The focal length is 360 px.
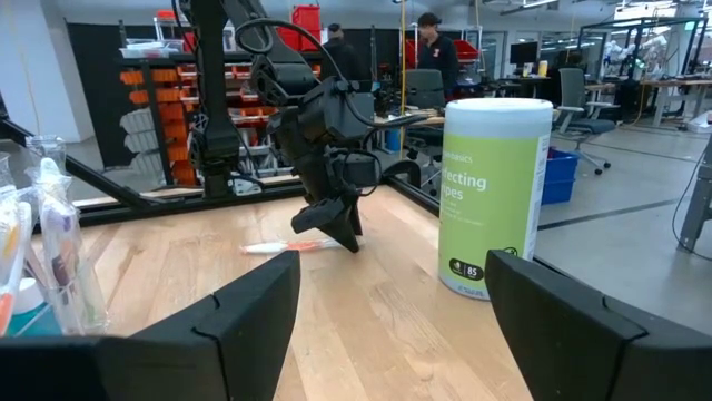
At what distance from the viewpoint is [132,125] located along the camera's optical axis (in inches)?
96.65

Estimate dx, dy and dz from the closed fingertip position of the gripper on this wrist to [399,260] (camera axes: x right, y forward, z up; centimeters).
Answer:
(5.1, 39.3, -6.0)

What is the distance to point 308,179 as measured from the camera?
48.9 cm

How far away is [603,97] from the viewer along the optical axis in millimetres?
4889

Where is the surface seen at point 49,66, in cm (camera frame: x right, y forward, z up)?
(-308.4, 360.0, 138.0)

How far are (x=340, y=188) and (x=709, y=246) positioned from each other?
2767mm

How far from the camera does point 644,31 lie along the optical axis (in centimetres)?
470.7

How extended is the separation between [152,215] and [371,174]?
456 mm

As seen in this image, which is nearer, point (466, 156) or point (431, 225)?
point (466, 156)

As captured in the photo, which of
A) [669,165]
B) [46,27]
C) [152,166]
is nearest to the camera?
[152,166]

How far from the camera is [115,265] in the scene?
0.513 metres

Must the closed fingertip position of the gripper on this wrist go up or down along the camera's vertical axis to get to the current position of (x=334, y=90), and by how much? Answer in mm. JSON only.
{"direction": "up", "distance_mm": 153}

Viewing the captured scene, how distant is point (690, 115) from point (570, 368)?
6.621m

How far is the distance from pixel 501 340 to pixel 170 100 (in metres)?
2.600

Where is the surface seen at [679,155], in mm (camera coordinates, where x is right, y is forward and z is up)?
(3767, 4155, 558)

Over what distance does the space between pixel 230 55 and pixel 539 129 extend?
210.5cm

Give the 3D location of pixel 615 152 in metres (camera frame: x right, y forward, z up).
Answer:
(3.243, 4.452, 0.639)

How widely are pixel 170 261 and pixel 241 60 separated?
1871 millimetres

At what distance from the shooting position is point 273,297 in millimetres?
81

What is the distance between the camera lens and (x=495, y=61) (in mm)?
4984

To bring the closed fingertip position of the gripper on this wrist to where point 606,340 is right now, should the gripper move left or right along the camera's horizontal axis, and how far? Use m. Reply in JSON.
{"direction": "right", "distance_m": 0.032}

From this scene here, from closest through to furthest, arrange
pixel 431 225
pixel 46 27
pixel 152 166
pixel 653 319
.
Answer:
pixel 653 319 < pixel 431 225 < pixel 152 166 < pixel 46 27

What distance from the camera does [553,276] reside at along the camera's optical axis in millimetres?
83

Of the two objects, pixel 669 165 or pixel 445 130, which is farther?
pixel 669 165

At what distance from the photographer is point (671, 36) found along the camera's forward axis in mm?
4615

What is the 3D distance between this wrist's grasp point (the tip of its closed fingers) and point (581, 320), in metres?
0.053

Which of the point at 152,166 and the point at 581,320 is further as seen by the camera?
the point at 152,166
